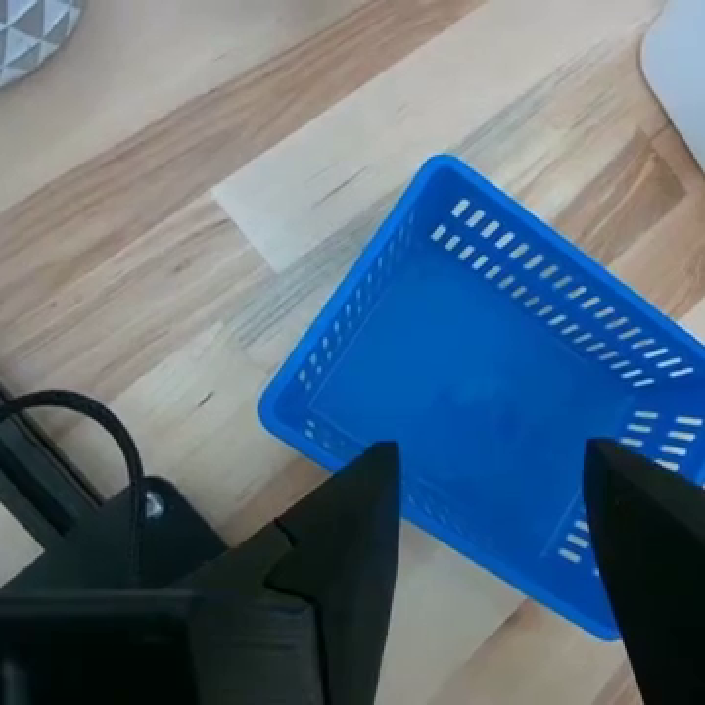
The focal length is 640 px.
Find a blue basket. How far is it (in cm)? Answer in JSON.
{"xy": [486, 355], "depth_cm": 27.9}
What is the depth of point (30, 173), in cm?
23.9
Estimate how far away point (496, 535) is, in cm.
27.2
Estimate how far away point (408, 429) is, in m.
0.268
